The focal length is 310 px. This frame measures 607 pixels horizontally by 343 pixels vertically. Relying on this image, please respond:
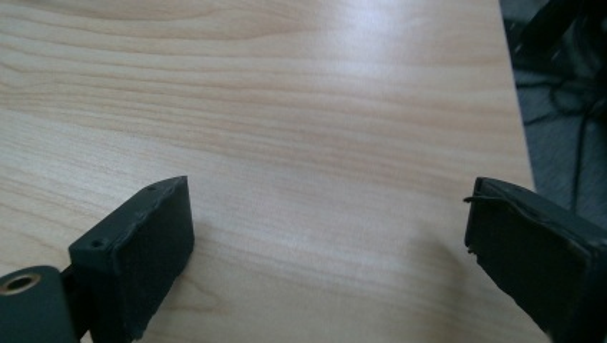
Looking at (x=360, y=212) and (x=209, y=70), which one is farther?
(x=209, y=70)

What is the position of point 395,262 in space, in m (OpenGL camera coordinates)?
(0.030, -0.030, -0.101)

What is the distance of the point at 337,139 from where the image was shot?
0.12 metres

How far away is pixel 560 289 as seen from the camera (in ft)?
0.20

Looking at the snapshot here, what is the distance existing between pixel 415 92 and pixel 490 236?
80 mm

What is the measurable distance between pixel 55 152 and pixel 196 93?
5.5 cm

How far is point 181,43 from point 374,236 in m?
0.12

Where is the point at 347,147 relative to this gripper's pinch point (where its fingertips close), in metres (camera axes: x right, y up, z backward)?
(0.008, 0.016, -0.010)

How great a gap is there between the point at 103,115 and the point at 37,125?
0.075 feet

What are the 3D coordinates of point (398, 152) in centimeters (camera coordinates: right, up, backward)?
(3.8, 0.8, -12.3)

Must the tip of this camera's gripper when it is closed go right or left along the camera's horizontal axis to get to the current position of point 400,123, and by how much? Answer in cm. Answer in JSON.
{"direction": "right", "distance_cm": 3.2}

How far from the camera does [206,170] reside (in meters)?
0.11

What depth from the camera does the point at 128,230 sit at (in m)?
0.06

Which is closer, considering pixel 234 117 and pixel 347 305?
pixel 347 305

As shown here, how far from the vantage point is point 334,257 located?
0.10 meters

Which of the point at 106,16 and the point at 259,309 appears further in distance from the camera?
the point at 106,16

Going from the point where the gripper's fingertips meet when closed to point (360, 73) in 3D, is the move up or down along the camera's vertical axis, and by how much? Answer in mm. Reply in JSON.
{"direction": "up", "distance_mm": 51}

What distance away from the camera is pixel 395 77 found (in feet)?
0.47

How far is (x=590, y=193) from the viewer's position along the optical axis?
102.6 cm

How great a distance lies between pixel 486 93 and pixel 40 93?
19.0 cm

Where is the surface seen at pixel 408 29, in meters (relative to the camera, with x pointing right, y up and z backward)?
(0.055, 0.074, -0.162)

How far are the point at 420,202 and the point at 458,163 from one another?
2.6cm

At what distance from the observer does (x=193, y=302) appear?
0.09 m

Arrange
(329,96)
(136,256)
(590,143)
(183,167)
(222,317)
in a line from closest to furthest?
1. (136,256)
2. (222,317)
3. (183,167)
4. (329,96)
5. (590,143)

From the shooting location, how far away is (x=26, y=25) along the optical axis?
5.58 inches

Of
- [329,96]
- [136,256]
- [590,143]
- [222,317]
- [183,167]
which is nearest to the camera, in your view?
[136,256]

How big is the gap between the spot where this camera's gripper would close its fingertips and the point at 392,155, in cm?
3.1
